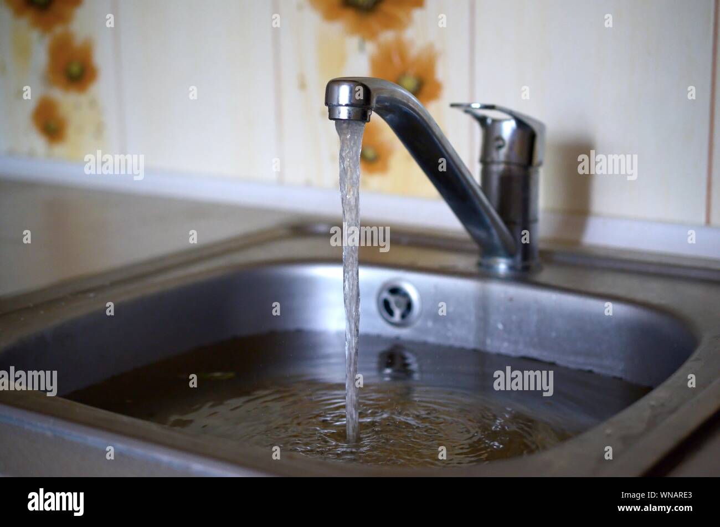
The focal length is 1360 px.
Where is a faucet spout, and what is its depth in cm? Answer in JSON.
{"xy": [427, 158], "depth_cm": 82.2}
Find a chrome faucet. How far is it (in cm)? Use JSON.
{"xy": [452, 176], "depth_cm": 83.3}
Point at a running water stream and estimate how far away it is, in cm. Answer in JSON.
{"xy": [350, 262], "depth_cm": 76.9}
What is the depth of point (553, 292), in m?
0.872
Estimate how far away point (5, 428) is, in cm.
68.1
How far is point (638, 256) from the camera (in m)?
0.924
